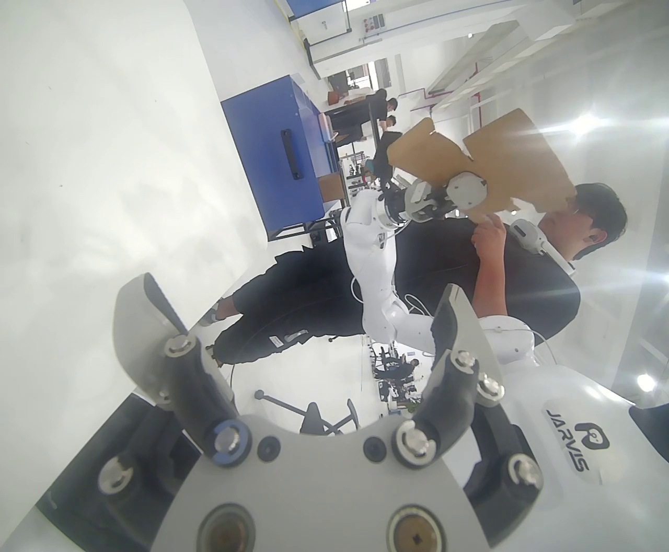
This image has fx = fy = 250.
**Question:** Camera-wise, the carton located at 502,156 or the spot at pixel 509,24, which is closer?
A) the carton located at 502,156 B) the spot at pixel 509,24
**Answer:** A

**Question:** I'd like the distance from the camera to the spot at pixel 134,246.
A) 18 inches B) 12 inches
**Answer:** B

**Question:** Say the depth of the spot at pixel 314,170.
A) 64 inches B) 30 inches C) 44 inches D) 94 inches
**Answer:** B

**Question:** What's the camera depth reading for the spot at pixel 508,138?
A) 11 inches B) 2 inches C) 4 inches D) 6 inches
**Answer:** A

